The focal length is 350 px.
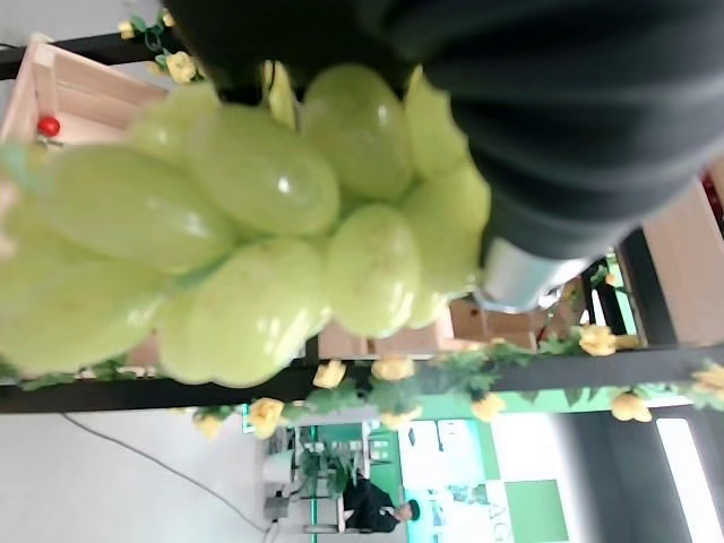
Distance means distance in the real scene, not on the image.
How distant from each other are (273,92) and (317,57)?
35 millimetres

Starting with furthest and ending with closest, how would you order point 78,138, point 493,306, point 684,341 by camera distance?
point 78,138
point 684,341
point 493,306

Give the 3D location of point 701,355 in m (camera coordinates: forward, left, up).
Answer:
(0.311, -0.287, -0.055)

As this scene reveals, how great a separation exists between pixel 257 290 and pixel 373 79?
5.8cm

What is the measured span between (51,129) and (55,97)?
2.01 inches

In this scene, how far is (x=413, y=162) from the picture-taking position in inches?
3.85

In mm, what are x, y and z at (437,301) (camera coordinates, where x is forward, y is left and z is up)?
(104, -20, -3)

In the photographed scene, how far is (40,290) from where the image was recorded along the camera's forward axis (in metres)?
0.076

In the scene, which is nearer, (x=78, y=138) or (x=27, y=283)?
(x=27, y=283)

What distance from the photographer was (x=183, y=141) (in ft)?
0.290

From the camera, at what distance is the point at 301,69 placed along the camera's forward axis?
8.9 centimetres

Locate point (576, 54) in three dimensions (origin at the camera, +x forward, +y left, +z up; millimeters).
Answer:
(45, -26, 29)

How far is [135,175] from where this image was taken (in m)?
0.076

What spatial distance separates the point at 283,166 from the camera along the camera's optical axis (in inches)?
3.07

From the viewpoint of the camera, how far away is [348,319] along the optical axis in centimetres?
9.1

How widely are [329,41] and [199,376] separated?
0.273ft

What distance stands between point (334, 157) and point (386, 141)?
0.045ft

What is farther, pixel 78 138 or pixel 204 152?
pixel 78 138

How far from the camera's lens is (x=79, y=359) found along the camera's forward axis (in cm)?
7.9

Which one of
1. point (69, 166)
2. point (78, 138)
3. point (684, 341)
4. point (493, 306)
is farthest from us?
point (78, 138)

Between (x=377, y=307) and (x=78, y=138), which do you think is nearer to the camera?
(x=377, y=307)

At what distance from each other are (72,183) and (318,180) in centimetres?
4.9

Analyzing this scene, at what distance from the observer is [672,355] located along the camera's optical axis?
12.19 inches
